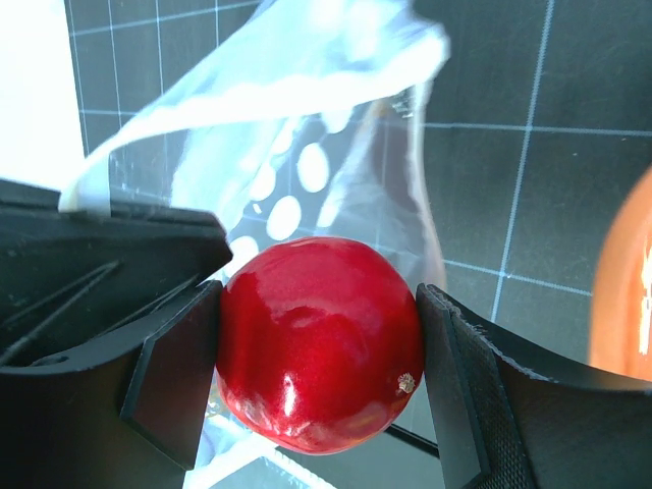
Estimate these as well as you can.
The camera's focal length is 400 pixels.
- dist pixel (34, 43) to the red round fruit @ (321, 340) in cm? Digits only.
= 72.4
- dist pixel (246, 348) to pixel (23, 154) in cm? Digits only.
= 68.1
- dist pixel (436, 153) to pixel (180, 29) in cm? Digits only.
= 33.4
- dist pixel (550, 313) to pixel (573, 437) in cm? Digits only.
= 27.0
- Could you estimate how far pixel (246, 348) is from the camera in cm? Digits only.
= 11.9
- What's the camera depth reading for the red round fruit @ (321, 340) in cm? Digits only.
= 11.2
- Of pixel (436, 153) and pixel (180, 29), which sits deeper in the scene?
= pixel (180, 29)
